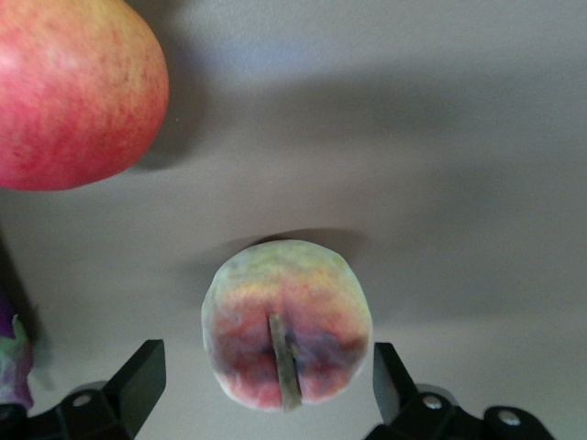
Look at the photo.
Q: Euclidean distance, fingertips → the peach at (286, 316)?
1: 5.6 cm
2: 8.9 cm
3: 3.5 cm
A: 3
